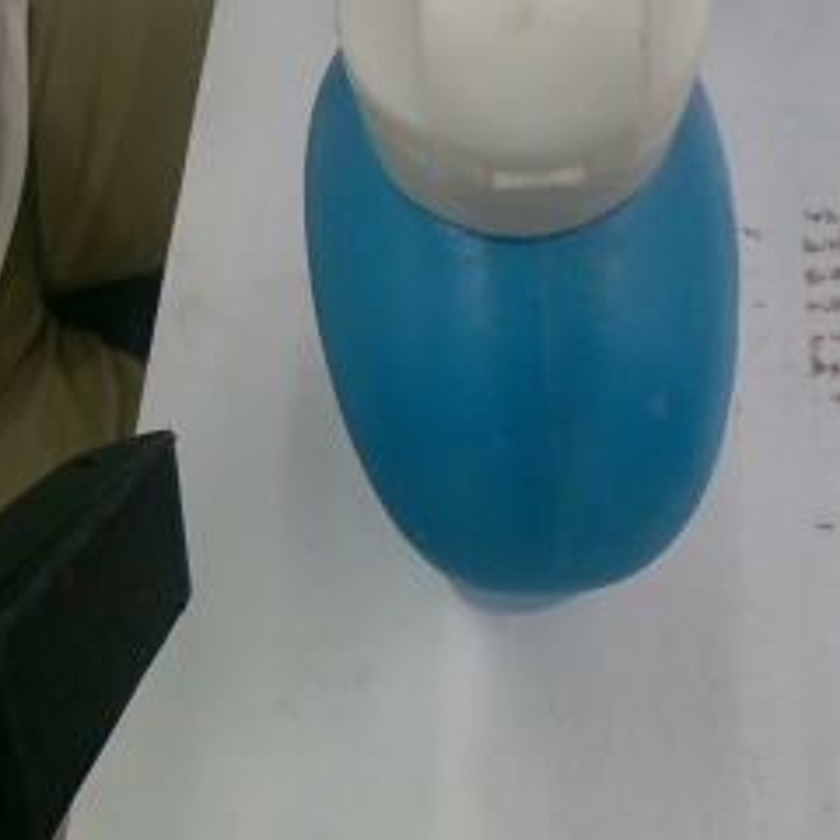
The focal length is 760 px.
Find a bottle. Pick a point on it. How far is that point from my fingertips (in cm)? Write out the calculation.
Where the fingertips would meet: pixel (511, 463), depth ~ 11.2 cm
Bottle: pixel (526, 264), depth ~ 7.7 cm
Forward = object depth - fingertip depth = 7.7 - 11.2 = -3.5 cm
Right of the fingertips ~ -0.1 cm
Down from the fingertips ~ -2.2 cm
Straight-line distance = sqrt(forward**2 + right**2 + down**2) = sqrt((-3.5)**2 + (-0.1)**2 + (-2.2)**2) = 4.1 cm
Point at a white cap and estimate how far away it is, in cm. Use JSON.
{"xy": [519, 92], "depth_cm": 6.2}
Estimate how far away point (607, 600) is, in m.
0.23
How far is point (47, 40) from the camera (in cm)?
40.5
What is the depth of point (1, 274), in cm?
39.9
